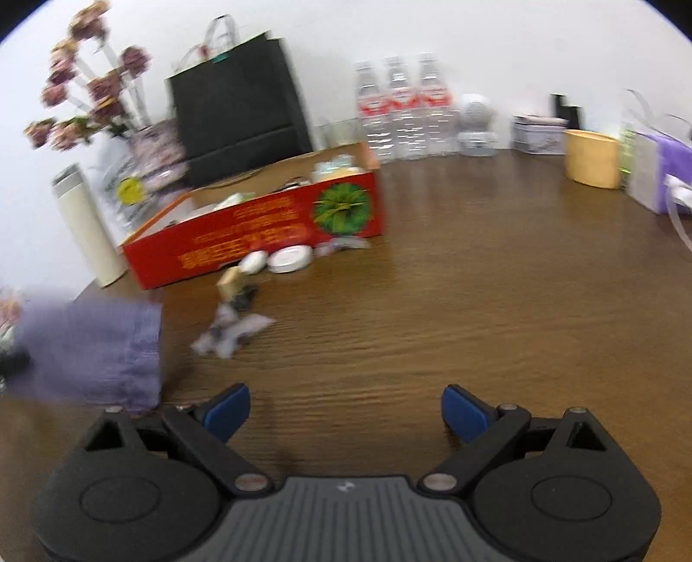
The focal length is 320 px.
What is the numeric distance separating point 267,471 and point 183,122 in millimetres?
648

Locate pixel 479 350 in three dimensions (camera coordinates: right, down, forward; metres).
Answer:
(0.077, 0.023, 0.177)

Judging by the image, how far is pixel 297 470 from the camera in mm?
143

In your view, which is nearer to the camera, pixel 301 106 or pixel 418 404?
pixel 418 404

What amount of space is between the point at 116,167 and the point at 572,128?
3.380ft

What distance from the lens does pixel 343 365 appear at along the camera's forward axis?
0.636ft

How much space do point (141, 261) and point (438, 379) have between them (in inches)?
14.22

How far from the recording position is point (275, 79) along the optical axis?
1.465ft

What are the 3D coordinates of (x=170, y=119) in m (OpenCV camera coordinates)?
(-0.380, -0.411, 0.521)

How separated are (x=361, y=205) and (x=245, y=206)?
4.54 inches

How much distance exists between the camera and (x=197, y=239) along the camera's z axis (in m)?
0.32

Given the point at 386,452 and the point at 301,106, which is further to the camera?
the point at 301,106

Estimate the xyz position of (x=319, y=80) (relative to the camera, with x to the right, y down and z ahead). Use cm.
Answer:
(-5.7, -47.5, 53.4)

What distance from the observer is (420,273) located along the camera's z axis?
25.5cm

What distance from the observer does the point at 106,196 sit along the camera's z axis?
0.60 metres

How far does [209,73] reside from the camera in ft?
1.47

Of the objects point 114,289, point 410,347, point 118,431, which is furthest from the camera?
point 114,289

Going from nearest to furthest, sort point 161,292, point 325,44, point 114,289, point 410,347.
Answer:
point 410,347, point 161,292, point 114,289, point 325,44

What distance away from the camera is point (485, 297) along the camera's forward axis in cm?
21.4

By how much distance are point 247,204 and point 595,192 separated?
457 millimetres

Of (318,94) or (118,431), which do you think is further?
(318,94)

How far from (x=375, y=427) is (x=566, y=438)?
0.10 metres

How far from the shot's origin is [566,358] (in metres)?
0.15
